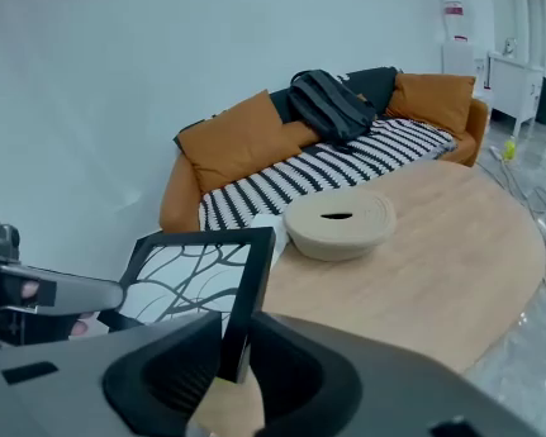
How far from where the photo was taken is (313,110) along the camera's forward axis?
911mm

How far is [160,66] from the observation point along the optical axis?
2.369 ft

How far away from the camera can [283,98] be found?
96.8 cm

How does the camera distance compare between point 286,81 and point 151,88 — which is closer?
point 151,88

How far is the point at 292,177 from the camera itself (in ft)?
2.618

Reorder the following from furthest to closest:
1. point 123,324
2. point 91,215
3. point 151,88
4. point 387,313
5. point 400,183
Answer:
point 91,215 → point 151,88 → point 400,183 → point 387,313 → point 123,324

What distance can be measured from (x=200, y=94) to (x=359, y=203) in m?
0.991

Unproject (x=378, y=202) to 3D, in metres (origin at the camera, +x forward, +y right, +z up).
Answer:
(0.377, 0.216, 0.033)

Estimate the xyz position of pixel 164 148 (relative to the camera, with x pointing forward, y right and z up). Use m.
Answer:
(0.987, -0.646, 0.432)

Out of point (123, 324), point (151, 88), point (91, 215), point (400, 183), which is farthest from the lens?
point (91, 215)

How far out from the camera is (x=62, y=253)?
61.6cm

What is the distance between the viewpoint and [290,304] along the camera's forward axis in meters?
0.362

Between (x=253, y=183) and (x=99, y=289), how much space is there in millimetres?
766

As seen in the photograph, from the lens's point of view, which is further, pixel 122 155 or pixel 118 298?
pixel 122 155

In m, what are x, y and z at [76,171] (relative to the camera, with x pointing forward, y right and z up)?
(0.798, -1.230, 0.314)

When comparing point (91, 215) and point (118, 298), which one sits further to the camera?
point (91, 215)

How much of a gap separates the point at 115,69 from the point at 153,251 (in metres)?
1.181

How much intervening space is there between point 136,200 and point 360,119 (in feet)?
4.789

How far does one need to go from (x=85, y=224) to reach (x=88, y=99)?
762 millimetres

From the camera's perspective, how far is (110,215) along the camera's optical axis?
1033mm

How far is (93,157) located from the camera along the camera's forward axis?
842mm

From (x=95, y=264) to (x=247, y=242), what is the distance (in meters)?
1.259

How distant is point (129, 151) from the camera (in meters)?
0.919
